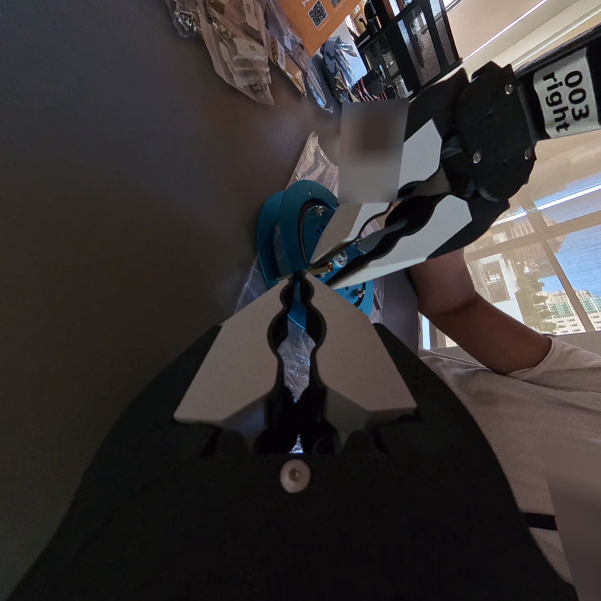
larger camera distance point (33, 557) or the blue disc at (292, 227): The blue disc at (292, 227).
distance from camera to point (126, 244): 109 millimeters.
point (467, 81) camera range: 141 millimeters.
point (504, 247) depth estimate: 2436 millimeters.
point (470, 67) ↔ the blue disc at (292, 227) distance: 5720 millimeters.
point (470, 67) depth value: 3849 millimeters.
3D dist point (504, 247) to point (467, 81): 2989 millimeters.
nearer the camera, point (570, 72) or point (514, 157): Point (570, 72).
